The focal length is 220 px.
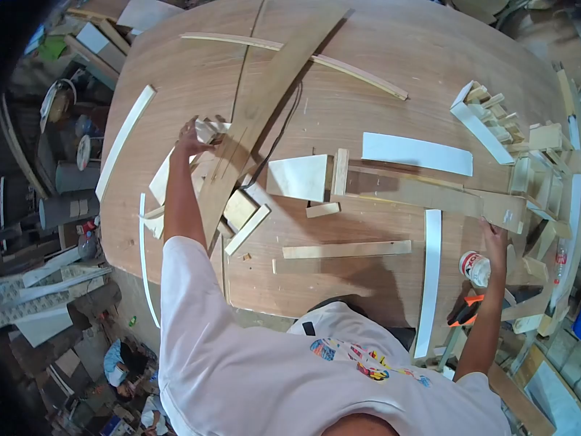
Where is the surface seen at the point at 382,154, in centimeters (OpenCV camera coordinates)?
(24.0, -17.2, 54.2)

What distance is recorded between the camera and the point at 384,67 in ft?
1.656

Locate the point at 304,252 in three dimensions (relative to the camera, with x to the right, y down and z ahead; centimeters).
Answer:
(4.0, 9.6, 61.6)

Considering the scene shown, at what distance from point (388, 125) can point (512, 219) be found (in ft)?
1.313

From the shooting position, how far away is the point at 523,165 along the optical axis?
38.8 cm

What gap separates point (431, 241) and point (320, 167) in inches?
15.47

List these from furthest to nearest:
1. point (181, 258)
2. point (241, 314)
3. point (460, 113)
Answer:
point (241, 314)
point (460, 113)
point (181, 258)

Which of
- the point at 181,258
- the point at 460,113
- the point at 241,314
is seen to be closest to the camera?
the point at 181,258

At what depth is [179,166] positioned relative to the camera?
428mm

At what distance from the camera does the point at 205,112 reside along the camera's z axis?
0.648 meters

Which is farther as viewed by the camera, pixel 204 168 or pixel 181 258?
pixel 204 168

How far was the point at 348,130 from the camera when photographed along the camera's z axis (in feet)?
1.821

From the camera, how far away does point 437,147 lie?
50.4 cm

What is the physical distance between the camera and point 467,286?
528 millimetres

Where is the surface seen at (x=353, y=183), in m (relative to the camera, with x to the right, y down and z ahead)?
(0.136, -0.075, 0.470)

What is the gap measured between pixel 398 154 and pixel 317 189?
0.294 meters

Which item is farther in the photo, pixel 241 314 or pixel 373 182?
pixel 241 314

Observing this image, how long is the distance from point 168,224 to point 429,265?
0.639 metres

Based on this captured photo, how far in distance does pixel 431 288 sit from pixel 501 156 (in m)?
0.471

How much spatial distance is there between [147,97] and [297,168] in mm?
738

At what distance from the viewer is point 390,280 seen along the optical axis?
581mm

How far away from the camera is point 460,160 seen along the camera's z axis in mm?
493
